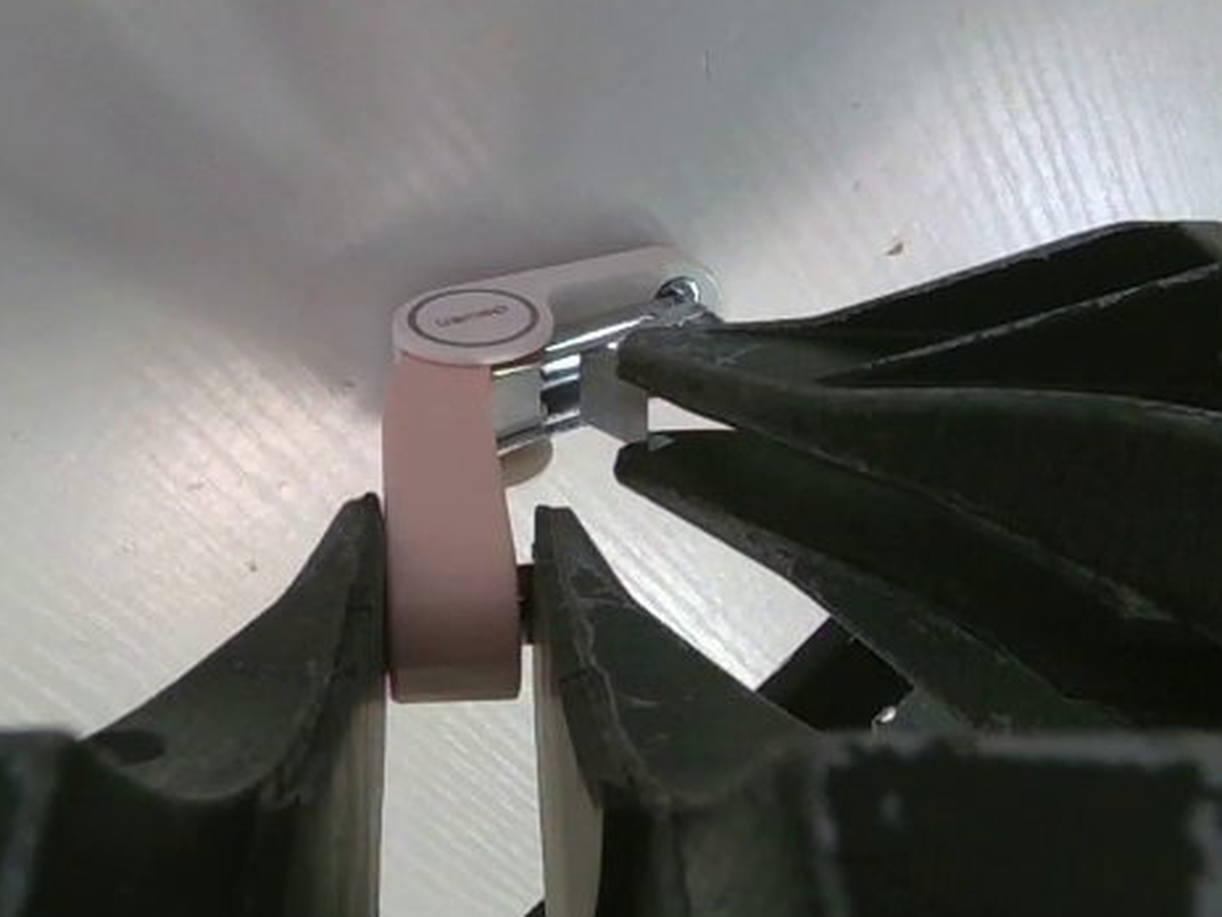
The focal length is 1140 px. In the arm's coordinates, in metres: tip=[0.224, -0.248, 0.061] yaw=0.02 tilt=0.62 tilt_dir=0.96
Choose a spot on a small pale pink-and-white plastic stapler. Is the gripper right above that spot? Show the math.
Small pale pink-and-white plastic stapler: at (449, 457)
Where the gripper would land: (343, 386)
Error right in the image: about -0.003 m
Error up in the image: about 0.012 m, ignoring height (the point only appears below the landing spot because of the viewpoint)
Image right, in the arm's axes = (cos(yaw), sin(yaw)) = (cos(0.02), sin(0.02)) = (1.000, 0.020)
Image up, in the arm's axes = (-sin(yaw), cos(yaw)) = (-0.020, 1.000)
Move = error right * image right + error up * image up = -0.003 * (1.000, 0.020) + 0.012 * (-0.020, 1.000) = (-0.003, 0.012) m
Goal = tip + move = (0.224, -0.248) + (-0.003, 0.012) = (0.221, -0.236) m
Distance to move = sqrt((-0.003)^2 + 0.012^2) = 0.012 m
Lined up (within 0.02 m)? 0.012 < 0.02, so yes
